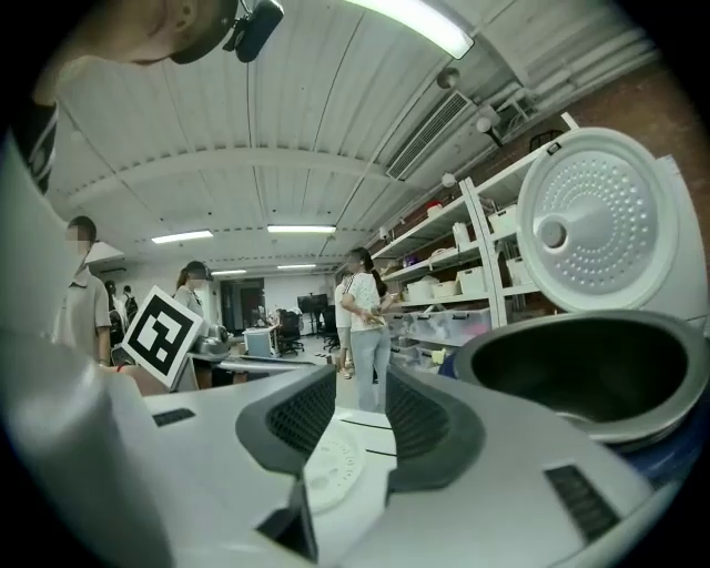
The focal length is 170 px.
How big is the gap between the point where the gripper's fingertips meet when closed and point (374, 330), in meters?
1.278

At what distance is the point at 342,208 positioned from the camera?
2927mm

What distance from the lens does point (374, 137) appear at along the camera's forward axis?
1.522 metres

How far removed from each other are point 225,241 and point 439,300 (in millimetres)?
4310

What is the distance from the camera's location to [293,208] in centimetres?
266.8

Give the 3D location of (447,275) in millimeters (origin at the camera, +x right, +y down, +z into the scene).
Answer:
(1184, -125, 2082)

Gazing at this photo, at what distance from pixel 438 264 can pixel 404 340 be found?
1.038m

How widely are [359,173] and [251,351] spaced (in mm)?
2326

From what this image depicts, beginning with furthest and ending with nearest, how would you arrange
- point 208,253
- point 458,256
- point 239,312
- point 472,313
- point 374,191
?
point 239,312 → point 208,253 → point 374,191 → point 458,256 → point 472,313

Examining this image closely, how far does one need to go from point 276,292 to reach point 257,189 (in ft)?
11.129

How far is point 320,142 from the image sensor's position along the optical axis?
1.510 meters

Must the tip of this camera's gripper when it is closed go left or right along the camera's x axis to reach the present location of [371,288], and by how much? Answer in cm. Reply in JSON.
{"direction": "right", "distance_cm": 10.7}

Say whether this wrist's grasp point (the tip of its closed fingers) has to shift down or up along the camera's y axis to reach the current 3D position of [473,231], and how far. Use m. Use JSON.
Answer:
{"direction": "up", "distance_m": 0.678}

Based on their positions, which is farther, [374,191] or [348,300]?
[374,191]

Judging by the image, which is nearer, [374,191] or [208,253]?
[374,191]

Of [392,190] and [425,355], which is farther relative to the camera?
[392,190]

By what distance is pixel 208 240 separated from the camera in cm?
290.7

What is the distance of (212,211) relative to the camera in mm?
2148

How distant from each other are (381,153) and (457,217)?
1235 mm

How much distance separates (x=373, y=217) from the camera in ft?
11.315

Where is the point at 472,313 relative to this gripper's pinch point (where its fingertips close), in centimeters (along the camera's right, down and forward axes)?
(91.3, 17.4, 107.8)

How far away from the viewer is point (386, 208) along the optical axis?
3.087m

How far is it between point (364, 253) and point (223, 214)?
2.741m

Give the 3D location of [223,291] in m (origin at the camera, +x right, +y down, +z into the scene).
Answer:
(-4.354, 0.198, 4.533)

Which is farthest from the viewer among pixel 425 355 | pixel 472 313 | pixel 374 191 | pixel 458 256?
pixel 374 191

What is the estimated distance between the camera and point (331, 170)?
1.758 metres

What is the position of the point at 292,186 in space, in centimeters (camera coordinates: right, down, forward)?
(-97.4, -143.8, 215.3)
